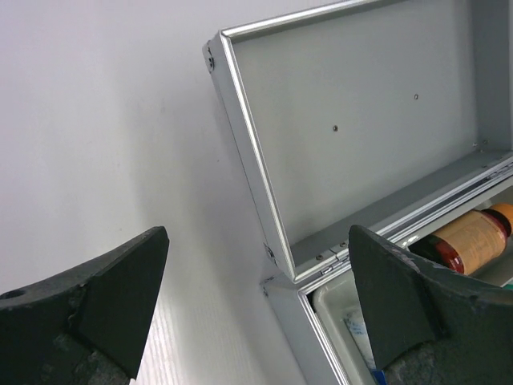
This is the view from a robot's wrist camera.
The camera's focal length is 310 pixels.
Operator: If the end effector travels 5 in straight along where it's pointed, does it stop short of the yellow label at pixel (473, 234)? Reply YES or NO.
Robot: NO
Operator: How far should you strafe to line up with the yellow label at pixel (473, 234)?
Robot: right by 0.172 m
